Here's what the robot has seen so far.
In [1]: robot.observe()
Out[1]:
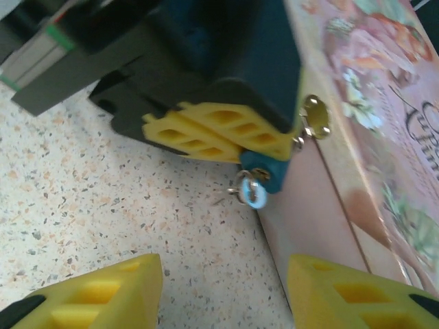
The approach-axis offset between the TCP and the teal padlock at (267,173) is 3.5 centimeters.
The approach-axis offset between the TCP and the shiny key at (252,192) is 2.8 centimeters.
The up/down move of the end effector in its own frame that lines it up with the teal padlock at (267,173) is 1.8 centimeters up.
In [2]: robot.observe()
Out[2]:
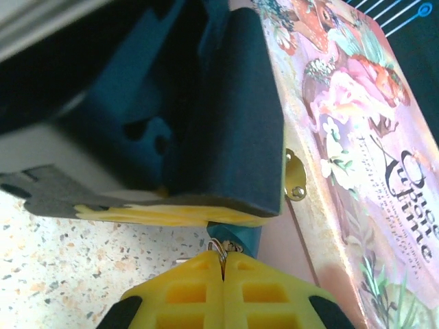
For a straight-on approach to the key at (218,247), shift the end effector 0.2 centimeters left and 0.8 centimeters up.
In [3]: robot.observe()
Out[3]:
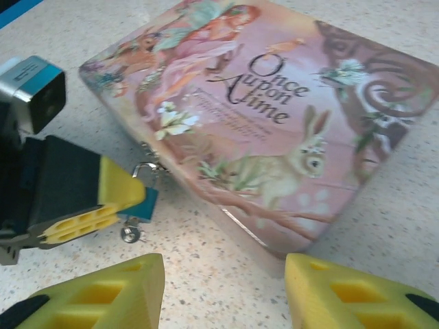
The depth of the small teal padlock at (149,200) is 20.0 centimeters.
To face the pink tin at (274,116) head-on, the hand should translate 3.5 centimeters right and 2.2 centimeters up.
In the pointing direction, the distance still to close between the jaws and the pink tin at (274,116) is 11.1 centimeters.
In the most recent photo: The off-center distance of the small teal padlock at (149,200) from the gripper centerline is 5.5 centimeters left.
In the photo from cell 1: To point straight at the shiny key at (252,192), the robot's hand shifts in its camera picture up.
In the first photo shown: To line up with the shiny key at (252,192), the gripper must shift right.
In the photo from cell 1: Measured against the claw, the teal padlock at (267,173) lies right.
